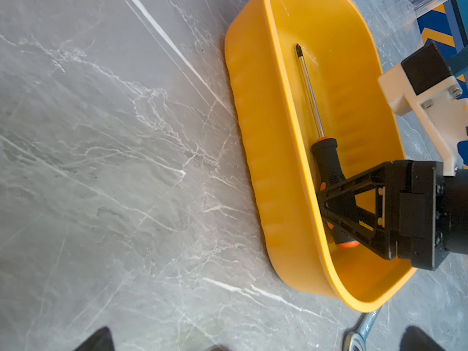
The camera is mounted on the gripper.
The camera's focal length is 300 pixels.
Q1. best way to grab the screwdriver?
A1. by the handle, tip pointing away

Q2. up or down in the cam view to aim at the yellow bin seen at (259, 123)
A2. up

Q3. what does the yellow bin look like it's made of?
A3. It looks like molded plastic.

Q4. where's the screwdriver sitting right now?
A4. inside the yellow bin

